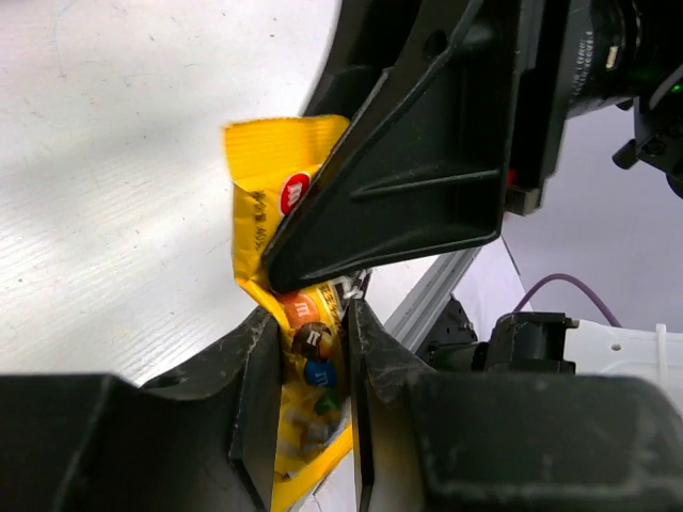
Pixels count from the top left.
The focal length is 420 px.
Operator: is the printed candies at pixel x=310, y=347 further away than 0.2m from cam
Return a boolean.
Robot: False
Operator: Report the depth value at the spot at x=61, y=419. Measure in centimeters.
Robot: It's 3cm away.
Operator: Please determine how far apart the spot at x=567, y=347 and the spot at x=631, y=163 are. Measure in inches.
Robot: I'd say 8in.
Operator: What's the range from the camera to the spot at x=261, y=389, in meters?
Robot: 0.10m or so.
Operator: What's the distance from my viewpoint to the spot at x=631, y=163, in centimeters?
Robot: That's 19cm.
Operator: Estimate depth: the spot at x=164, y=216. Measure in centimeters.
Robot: It's about 29cm away.
